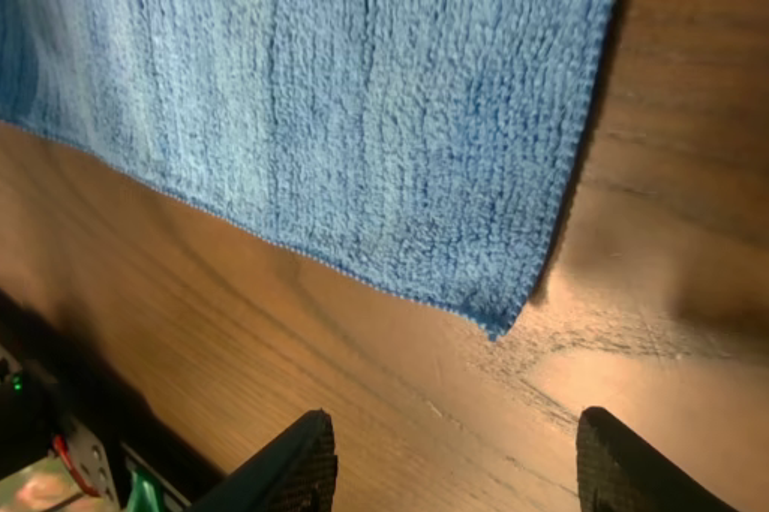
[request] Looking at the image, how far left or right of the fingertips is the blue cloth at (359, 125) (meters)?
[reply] Just about 0.026 m to the left.
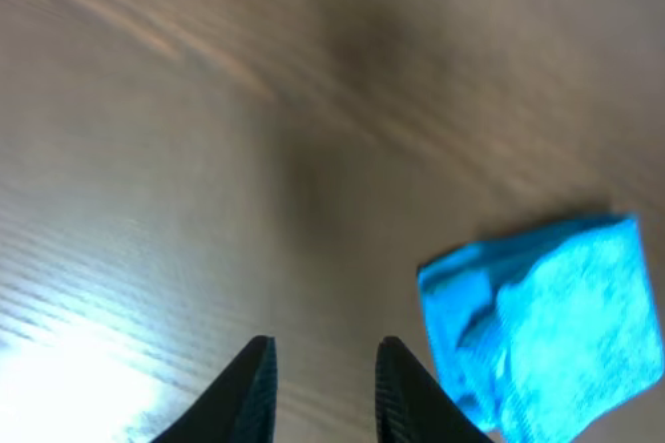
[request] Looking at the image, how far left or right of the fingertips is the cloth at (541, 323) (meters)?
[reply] Just about 0.134 m to the right.
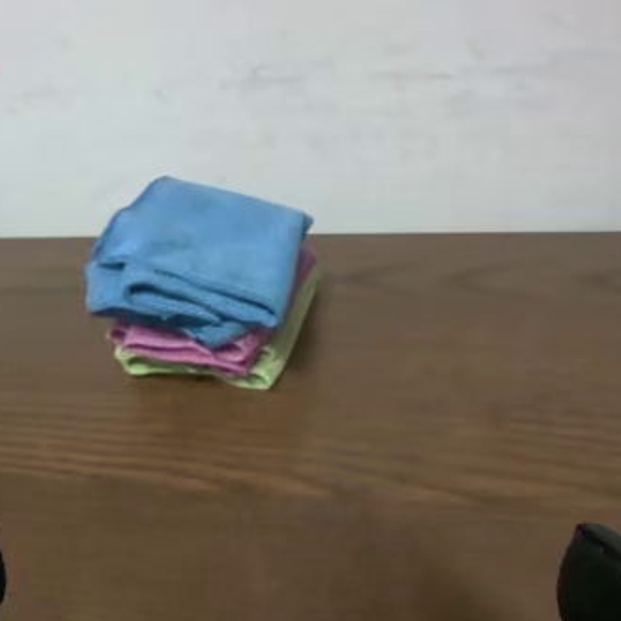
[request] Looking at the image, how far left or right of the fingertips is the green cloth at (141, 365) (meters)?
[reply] Just about 0.095 m to the left.
